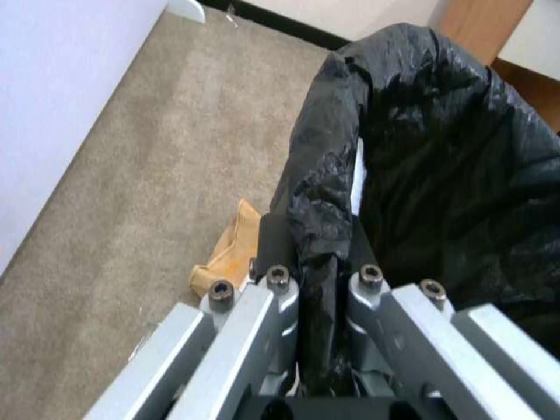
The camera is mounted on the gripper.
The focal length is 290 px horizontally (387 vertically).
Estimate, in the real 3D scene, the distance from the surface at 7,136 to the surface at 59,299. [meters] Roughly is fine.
0.20m
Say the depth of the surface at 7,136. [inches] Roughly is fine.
16in
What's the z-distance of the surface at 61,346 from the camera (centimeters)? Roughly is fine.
43cm
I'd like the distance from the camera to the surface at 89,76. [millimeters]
592mm
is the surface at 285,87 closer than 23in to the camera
no
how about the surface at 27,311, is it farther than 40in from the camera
no
